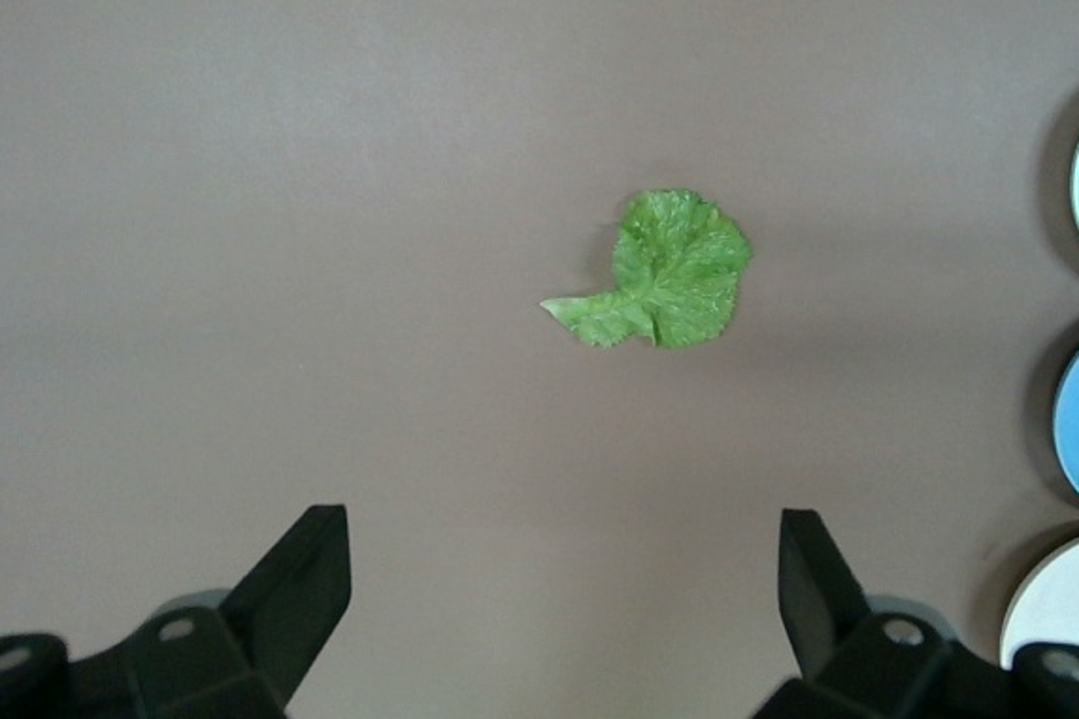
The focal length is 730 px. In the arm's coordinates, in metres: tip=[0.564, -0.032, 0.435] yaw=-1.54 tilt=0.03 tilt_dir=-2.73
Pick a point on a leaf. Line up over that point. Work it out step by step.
Leaf: pixel (681, 255)
Going straight down, the gripper lands at: (590, 286)
Gap right in the picture ≈ 0.075 m
Gap up in the picture ≈ 0.024 m
Picture right, in the arm's axes = (cos(yaw), sin(yaw)) = (cos(-1.54), sin(-1.54)) = (0.031, -1.000)
Picture up, in the arm's axes = (-sin(yaw), cos(yaw)) = (1.000, 0.031)
Move = gap right · picture right + gap up · picture up = 0.075 · (0.031, -1.000) + 0.024 · (1.000, 0.031) = (0.026, -0.074) m
Goal = tip + move = (0.564, -0.032) + (0.026, -0.074) = (0.590, -0.106) m
Length of the move = √(0.026² + (-0.074)²) = 0.078 m
Already lined up (within 0.02 m)? 0.078 ≥ 0.02, so no
